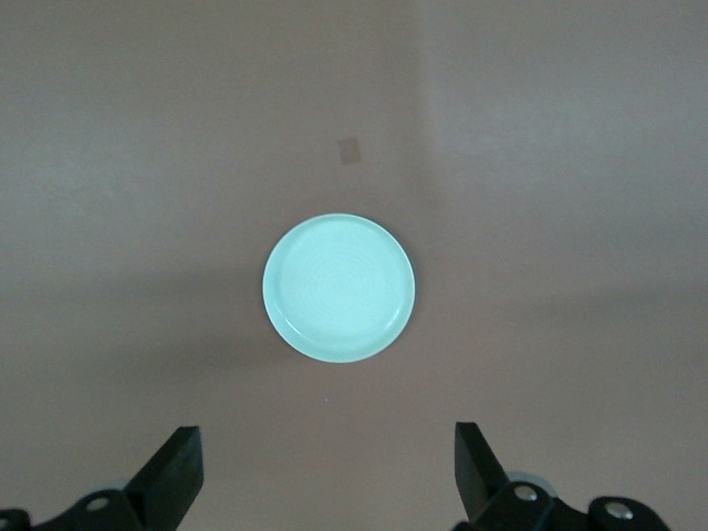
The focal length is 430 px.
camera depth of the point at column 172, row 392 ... 22.1 inches
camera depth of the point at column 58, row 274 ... 21.0 inches
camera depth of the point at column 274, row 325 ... 21.4 inches
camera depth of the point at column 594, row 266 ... 20.8 inches
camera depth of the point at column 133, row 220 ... 20.6 inches
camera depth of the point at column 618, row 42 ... 19.2 inches
